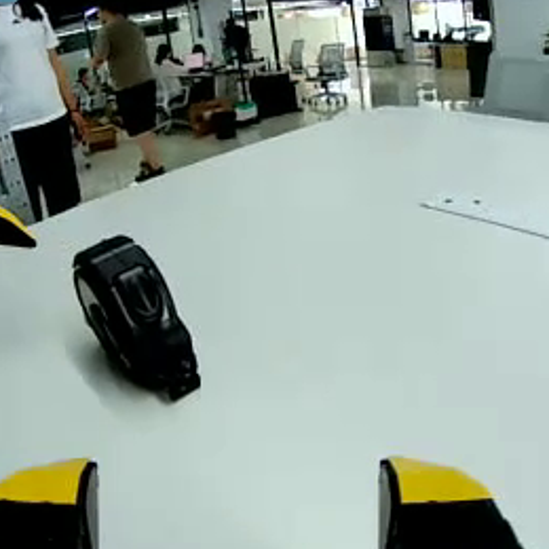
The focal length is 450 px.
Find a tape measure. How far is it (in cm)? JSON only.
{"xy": [134, 309], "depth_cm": 25.4}
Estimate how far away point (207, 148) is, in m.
3.969
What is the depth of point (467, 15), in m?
4.489
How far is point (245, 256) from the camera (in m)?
0.421
